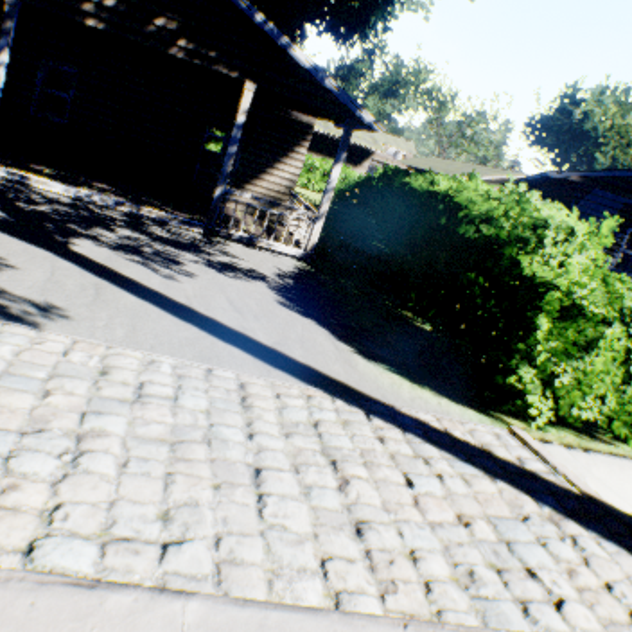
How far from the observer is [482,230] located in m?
8.12

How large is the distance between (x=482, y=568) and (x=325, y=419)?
83.7 inches

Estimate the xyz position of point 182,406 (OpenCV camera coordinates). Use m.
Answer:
(-1.21, 0.80, 5.34)

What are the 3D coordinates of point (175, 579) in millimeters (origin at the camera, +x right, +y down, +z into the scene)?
(-808, 1495, 3465)

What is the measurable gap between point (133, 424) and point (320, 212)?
32.3ft

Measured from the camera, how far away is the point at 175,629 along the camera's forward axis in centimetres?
317

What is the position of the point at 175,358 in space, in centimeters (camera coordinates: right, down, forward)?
(-153, 43, 636)

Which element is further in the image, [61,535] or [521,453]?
[521,453]

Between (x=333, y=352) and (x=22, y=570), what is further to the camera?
(x=333, y=352)

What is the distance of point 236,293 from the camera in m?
9.55

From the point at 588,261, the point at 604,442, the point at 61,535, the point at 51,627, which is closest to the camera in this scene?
the point at 51,627

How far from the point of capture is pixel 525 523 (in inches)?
210

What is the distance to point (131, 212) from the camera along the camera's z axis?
12.7 m

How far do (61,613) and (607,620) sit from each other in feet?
12.3

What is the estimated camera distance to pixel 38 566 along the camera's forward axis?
324 centimetres

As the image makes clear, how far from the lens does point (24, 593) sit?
10.1 ft

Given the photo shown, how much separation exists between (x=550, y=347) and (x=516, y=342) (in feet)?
2.41

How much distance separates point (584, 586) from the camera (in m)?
4.71

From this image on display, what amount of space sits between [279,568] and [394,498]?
1477mm

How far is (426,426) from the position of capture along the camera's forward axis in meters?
6.79

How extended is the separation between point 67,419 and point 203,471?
1.14 meters

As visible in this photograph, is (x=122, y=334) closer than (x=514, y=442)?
Yes

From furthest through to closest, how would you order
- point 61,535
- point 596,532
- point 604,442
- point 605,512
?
point 604,442
point 605,512
point 596,532
point 61,535
